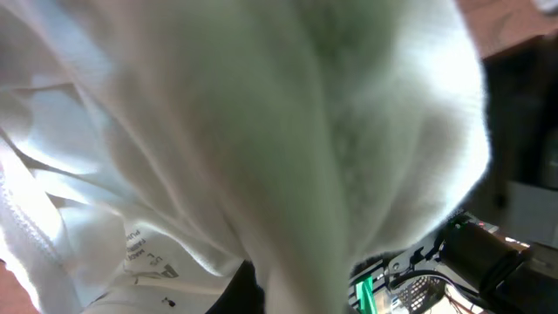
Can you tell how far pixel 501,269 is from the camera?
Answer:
28.3 cm
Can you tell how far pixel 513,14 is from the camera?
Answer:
28.2 cm
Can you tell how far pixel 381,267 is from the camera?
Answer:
31.5 cm
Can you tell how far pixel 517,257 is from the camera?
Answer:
28.0 cm
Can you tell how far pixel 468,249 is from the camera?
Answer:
31.3 cm
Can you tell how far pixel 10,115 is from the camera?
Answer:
14.8 cm
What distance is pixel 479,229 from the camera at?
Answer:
32.2 cm
